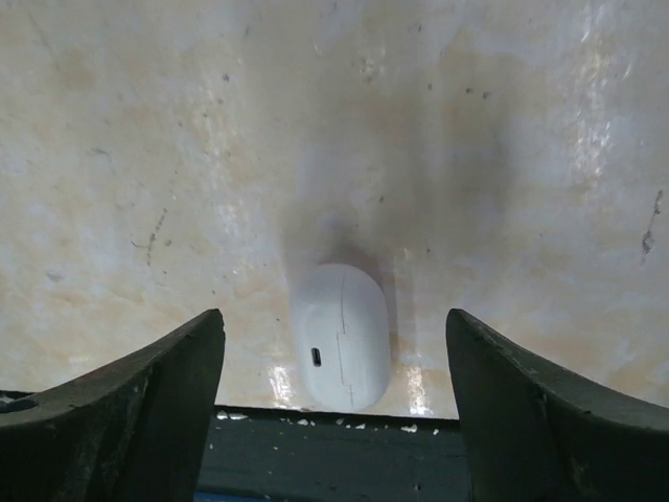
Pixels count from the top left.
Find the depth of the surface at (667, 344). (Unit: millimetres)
about 164 mm
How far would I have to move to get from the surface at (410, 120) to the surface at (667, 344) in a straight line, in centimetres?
about 12.7 cm
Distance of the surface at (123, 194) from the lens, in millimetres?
about 199 mm
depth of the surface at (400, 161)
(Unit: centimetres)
about 16.2 cm
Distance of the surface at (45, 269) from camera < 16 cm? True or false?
false
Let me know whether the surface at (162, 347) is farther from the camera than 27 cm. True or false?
false
